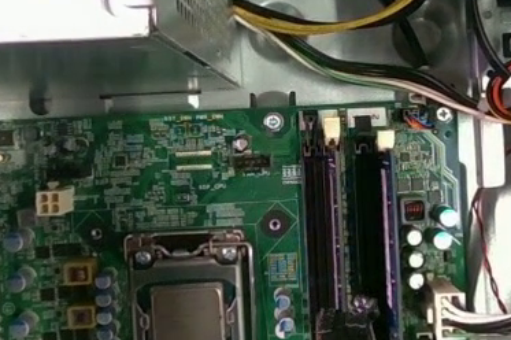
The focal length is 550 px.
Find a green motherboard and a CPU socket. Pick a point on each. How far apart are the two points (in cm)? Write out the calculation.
Green motherboard: pixel (110, 258), depth ~ 22.8 cm
CPU socket: pixel (189, 284), depth ~ 22.5 cm
Difference across the image ~ 3.6 cm
Depth difference = 22.8 - 22.5 = 0.3 cm
Straight-line distance = sqrt(difference across the image**2 + depth difference**2) = sqrt(3.6**2 + 0.3**2) = 3.6 cm
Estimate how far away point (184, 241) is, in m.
0.227
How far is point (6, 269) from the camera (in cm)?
22.7
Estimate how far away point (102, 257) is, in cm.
22.8
